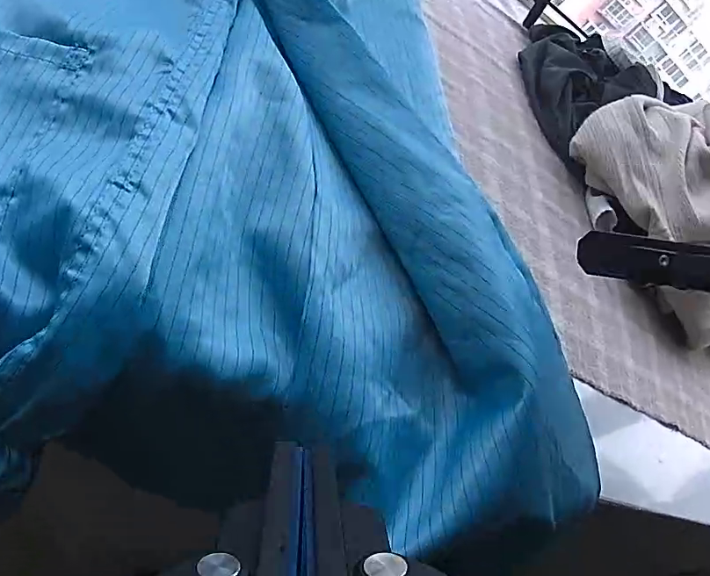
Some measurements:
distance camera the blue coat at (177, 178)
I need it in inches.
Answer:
Estimated at 6.8 inches.
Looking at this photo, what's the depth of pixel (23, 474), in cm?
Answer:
Estimated at 13.7 centimetres.
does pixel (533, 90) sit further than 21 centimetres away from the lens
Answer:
yes
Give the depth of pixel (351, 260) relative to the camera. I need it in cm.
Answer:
Its depth is about 20.3 centimetres.
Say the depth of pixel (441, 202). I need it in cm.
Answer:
It's 21.8 centimetres away.
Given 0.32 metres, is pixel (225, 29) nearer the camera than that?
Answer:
yes
